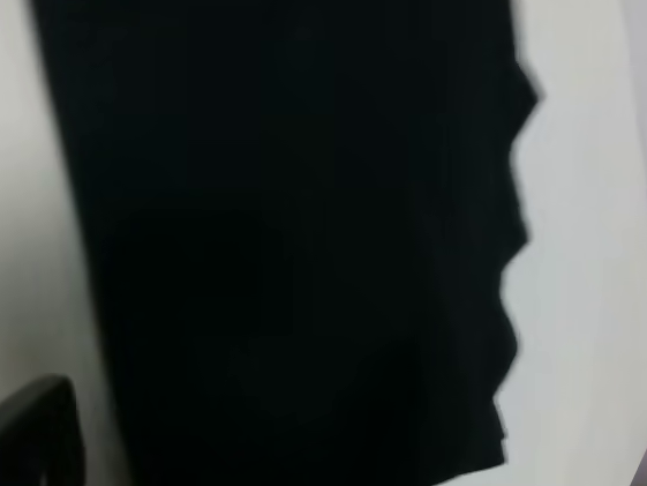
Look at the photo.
Estimate how far the spot at pixel (231, 166) lies from the spot at pixel (31, 10) in the physical scene.
about 0.064 meters
In the actual world, the spot at pixel (167, 31) is how far from the spot at pixel (103, 82)?
about 0.026 meters
Seen from the camera, which is farther off, the spot at pixel (231, 166) or the spot at pixel (99, 200)?
the spot at pixel (231, 166)
Please compute the straight-line distance between the spot at pixel (178, 196) and the spot at pixel (99, 200).
about 0.022 meters
Quick one: depth of the spot at pixel (103, 82)?
about 0.172 meters
What's the depth to the spot at pixel (31, 10)?
about 0.161 meters
Depth estimate for the spot at pixel (92, 106), please.
about 0.170 meters
